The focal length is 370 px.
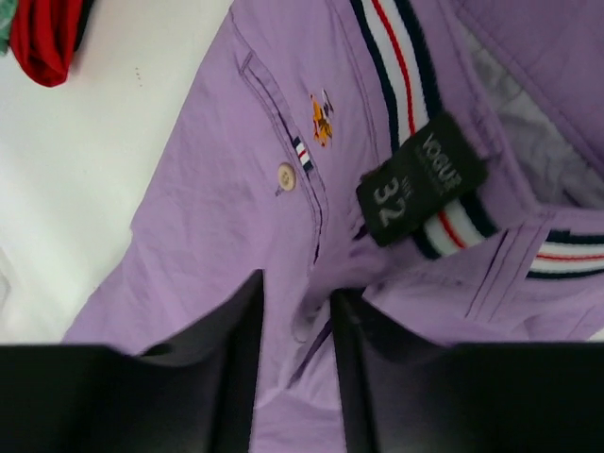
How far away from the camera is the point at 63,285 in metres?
0.490

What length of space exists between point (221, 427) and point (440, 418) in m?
0.044

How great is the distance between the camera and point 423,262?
13.7cm

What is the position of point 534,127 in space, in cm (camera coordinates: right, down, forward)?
(10.4, -4.4, 16.2)

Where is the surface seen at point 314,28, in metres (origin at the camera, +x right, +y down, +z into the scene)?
(0.007, -0.093, 0.172)

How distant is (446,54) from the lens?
13.2 centimetres

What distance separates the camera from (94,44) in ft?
0.973

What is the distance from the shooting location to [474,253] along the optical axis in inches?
5.28

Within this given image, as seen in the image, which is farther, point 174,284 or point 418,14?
point 174,284

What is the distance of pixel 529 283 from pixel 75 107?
382 millimetres

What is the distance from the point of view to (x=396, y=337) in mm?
81

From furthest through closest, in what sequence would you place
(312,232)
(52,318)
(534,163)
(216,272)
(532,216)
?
(52,318)
(216,272)
(312,232)
(534,163)
(532,216)

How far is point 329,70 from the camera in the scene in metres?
0.171

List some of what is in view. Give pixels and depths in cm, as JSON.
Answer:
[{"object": "black size label", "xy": [421, 180], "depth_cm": 12.6}, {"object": "striped waistband", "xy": [401, 66], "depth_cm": 14.2}, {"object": "pocket button", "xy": [285, 175], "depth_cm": 22.4}]

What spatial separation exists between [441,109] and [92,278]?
441 millimetres

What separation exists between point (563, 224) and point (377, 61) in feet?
0.299

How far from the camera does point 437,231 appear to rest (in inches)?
5.05

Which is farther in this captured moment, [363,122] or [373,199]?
[363,122]
